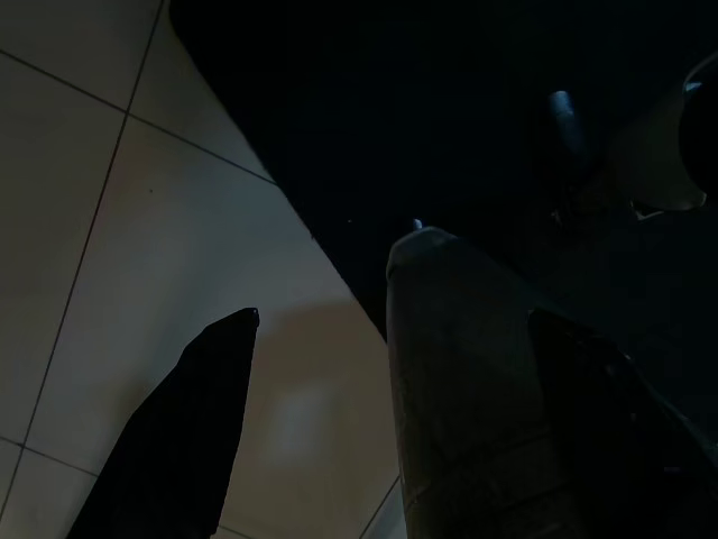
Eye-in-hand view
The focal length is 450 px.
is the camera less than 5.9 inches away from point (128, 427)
yes

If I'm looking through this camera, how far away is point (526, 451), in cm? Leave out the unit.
9.5

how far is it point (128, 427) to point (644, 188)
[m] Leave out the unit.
0.332

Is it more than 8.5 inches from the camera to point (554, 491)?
no

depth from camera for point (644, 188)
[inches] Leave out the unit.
11.8

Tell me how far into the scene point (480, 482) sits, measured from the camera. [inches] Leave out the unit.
3.8

